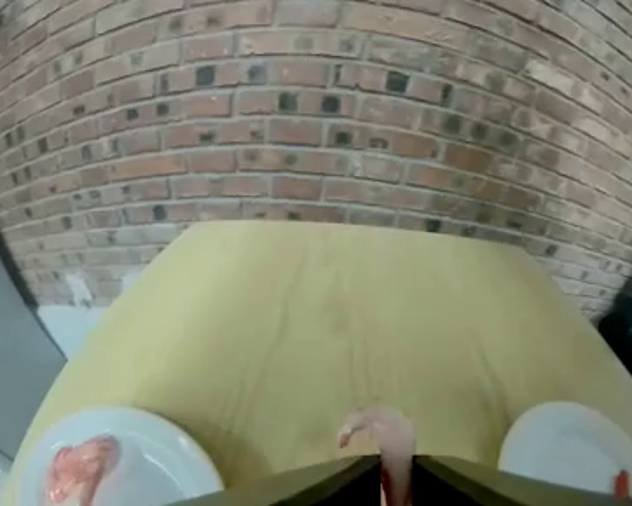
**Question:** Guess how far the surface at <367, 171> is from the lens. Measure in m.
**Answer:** Around 0.588 m.

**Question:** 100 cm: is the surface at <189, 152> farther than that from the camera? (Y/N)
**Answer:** N.

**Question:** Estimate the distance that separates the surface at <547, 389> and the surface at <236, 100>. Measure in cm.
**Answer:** Around 69.5 cm.

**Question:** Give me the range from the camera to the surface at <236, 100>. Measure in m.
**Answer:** Around 0.551 m.

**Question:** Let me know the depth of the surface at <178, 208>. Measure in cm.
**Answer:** Around 68.5 cm.

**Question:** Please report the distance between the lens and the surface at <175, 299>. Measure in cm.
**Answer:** Around 29.2 cm.

